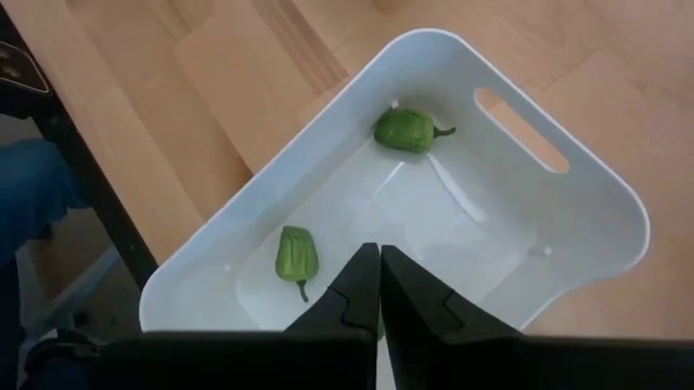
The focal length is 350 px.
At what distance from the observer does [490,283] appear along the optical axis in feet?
0.72

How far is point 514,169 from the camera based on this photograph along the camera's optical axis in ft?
0.65

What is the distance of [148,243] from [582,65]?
1.050ft

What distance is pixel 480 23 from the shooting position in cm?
23.7

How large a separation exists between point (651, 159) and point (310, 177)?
0.21m

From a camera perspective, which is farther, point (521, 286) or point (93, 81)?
point (93, 81)

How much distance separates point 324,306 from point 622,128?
0.25 m

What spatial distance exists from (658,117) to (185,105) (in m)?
0.32

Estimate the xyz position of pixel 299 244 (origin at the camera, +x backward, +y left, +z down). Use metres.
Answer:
(-0.212, 0.030, 0.029)

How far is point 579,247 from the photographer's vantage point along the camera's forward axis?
17.4 centimetres

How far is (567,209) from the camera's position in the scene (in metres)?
0.18

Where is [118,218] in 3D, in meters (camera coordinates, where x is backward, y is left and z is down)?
(-0.253, 0.167, 0.016)

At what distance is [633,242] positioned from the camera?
14.2 centimetres

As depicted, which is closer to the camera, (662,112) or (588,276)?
(588,276)

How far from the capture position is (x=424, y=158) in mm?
231

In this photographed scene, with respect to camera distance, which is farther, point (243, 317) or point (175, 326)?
point (243, 317)

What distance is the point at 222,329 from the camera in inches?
8.15

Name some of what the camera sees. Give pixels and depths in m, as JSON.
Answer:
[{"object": "white tray", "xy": [587, 185], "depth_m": 0.156}]
